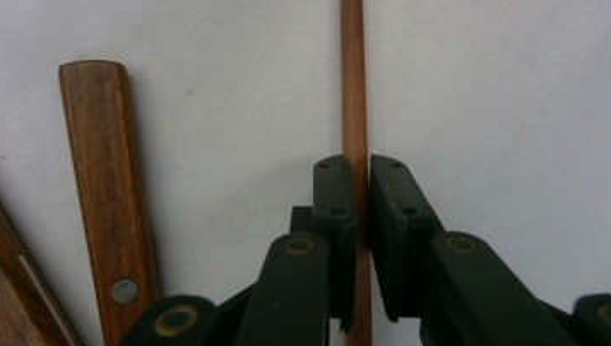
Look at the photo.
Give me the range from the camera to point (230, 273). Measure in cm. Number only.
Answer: 11.0
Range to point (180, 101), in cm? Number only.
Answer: 11.1
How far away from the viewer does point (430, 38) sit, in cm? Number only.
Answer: 11.3
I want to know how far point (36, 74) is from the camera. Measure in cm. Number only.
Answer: 11.0
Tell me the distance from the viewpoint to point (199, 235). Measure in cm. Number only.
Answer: 11.0
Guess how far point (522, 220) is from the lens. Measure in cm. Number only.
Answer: 11.2
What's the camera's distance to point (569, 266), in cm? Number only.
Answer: 11.2
